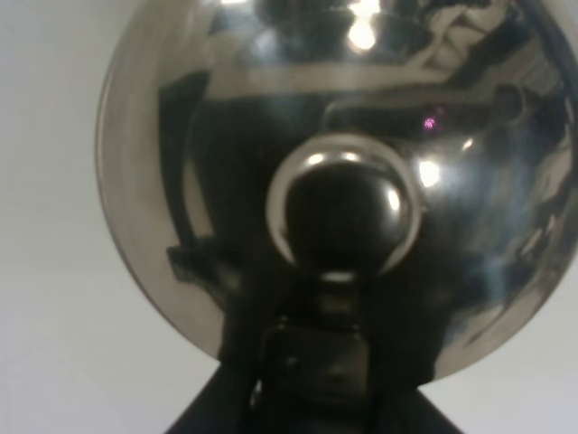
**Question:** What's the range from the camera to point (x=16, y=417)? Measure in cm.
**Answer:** 28.6 centimeters

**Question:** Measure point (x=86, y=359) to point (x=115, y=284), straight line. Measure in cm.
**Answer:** 4.4 centimeters

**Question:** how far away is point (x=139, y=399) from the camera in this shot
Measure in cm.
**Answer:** 32.9 centimeters

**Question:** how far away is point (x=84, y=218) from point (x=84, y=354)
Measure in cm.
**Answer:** 7.6 centimeters

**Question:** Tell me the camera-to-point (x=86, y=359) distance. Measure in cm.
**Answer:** 30.9 centimeters

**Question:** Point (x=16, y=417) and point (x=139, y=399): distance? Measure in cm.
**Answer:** 6.7 centimeters

